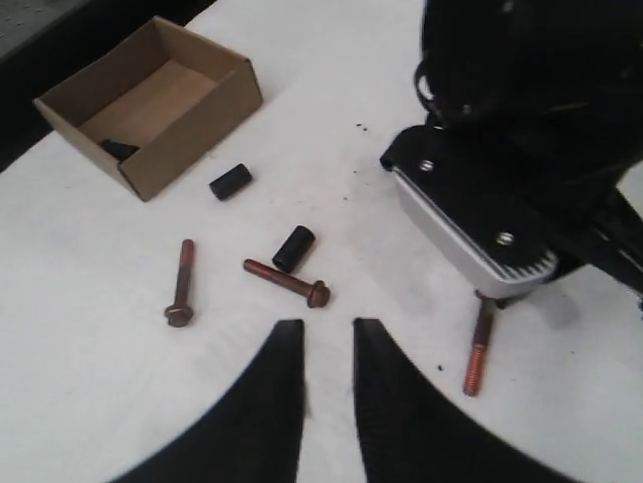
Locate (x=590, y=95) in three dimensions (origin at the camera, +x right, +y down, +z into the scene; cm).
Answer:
(9.0, -4.2, 16.8)

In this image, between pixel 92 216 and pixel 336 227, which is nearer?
pixel 336 227

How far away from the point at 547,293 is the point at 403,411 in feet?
0.919

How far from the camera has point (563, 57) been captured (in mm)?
153

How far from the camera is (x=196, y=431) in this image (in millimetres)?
72

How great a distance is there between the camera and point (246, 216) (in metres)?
0.406

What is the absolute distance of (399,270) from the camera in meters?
0.352

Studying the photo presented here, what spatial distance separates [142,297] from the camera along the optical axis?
0.377 meters

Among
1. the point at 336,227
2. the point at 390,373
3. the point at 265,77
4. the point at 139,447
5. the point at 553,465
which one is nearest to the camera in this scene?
the point at 390,373

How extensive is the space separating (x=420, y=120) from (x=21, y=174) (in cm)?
38.5

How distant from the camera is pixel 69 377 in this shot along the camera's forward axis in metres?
0.347

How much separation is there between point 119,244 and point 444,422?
387mm

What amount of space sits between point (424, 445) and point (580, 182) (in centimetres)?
16.8

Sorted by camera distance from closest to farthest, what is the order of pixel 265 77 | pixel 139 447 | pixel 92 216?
pixel 139 447 < pixel 92 216 < pixel 265 77

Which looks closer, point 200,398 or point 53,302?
point 200,398

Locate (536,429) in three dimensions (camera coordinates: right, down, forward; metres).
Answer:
(0.119, 0.116, 0.278)

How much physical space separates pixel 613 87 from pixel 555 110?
0.061ft

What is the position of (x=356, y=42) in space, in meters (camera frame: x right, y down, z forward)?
(0.036, -0.186, 0.522)

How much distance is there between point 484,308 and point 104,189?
34.1cm

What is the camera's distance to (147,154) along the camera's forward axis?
0.410 meters

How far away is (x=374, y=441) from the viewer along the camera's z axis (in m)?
0.088

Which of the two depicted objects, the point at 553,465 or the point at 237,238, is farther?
the point at 237,238

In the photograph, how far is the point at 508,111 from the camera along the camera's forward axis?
0.169 metres
